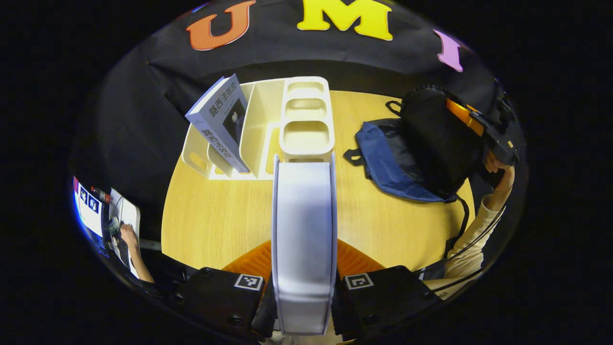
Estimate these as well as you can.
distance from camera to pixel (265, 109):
15.5 inches
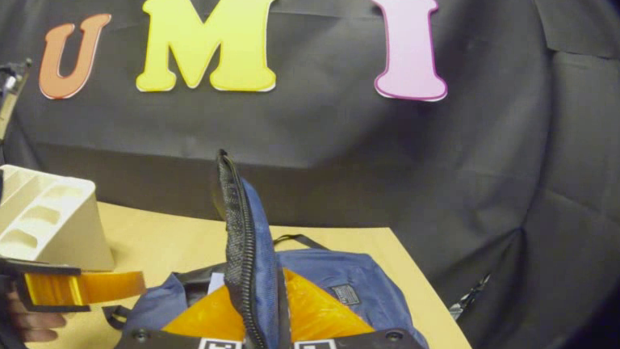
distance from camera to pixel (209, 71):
20.4 inches
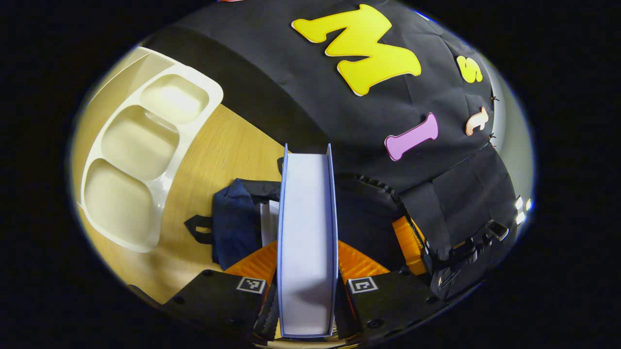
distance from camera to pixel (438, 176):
27.9 inches
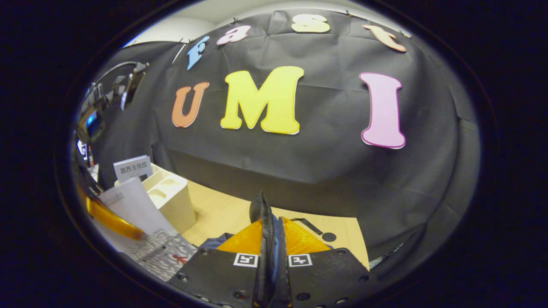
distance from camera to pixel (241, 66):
18.5 inches
